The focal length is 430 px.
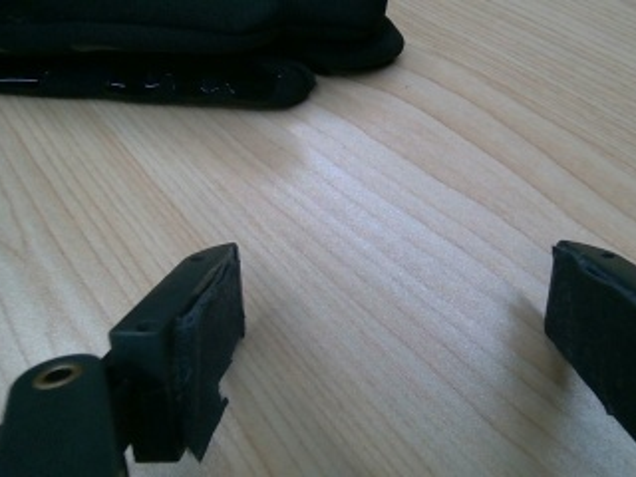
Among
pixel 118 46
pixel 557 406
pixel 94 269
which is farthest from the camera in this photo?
pixel 118 46

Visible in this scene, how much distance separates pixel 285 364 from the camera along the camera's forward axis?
0.101 meters

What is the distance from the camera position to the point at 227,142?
0.445ft

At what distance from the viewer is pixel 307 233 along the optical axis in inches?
4.61

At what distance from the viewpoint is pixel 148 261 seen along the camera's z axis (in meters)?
0.117

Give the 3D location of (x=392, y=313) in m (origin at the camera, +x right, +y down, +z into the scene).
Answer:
(0.018, 0.018, 0.104)

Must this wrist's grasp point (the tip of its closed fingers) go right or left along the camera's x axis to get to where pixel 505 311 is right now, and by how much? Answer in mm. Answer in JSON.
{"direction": "right", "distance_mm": 27}

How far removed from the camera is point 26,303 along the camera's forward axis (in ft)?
0.373

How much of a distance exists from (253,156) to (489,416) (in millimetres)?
95

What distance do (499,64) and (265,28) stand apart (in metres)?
0.080

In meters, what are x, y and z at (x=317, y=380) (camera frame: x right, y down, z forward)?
(0.000, 0.032, 0.098)

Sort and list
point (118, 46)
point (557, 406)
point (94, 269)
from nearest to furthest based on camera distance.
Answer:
point (557, 406) → point (94, 269) → point (118, 46)

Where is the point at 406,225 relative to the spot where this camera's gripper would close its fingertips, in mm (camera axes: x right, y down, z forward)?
(5, -10, 5)

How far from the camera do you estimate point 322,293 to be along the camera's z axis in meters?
0.108

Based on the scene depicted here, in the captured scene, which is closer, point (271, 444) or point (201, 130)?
point (271, 444)

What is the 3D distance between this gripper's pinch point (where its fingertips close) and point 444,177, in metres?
0.032

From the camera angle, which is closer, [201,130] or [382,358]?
[382,358]

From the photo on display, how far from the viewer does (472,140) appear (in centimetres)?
12.9

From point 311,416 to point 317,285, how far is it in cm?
3.1

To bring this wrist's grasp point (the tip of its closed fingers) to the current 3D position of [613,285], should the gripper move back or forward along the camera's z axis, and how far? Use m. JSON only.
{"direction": "back", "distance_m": 0.043}

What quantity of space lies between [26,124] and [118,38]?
1.62 inches

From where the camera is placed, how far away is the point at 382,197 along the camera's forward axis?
12.1cm

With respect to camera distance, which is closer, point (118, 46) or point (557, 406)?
point (557, 406)

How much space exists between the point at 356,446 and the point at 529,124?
10.7 centimetres

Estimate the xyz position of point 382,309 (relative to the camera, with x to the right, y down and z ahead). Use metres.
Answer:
(0.016, 0.017, 0.105)

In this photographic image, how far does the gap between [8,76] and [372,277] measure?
136mm

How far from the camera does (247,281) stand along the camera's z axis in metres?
0.112
